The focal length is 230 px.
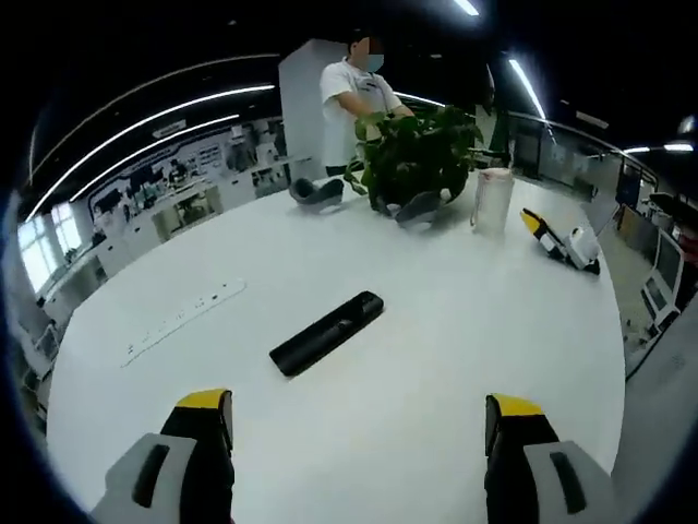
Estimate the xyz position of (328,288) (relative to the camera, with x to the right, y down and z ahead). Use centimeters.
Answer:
(-4.8, 1.3, 33.8)

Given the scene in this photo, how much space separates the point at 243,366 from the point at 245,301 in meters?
0.124

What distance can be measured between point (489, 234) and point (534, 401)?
38.7 centimetres

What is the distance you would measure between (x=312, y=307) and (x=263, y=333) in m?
0.076

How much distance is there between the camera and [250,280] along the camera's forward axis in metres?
0.374

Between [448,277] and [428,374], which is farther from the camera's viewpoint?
[448,277]

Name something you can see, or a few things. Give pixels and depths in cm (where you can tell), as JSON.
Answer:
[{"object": "clear jug", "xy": [491, 199]}, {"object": "white power strip", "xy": [180, 320], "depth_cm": 29.4}, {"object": "white round table", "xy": [436, 360], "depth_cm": 22.5}, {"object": "black remote control", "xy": [327, 332], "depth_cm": 25.3}, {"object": "person", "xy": [351, 93], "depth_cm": 85.6}, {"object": "potted plant", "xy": [420, 153], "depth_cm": 45.6}]

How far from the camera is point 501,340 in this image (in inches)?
9.16

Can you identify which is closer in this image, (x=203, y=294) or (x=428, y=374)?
(x=428, y=374)

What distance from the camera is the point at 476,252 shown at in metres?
0.395

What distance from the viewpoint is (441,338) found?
0.811ft

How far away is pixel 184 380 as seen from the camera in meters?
0.205

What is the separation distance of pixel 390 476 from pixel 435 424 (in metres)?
0.062

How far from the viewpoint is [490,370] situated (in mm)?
203

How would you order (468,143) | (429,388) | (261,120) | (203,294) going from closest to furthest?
1. (429,388)
2. (203,294)
3. (468,143)
4. (261,120)

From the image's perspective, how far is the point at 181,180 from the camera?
328.4 cm

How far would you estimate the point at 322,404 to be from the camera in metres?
0.193

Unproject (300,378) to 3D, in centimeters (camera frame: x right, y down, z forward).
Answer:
(-6.3, 10.2, 21.9)
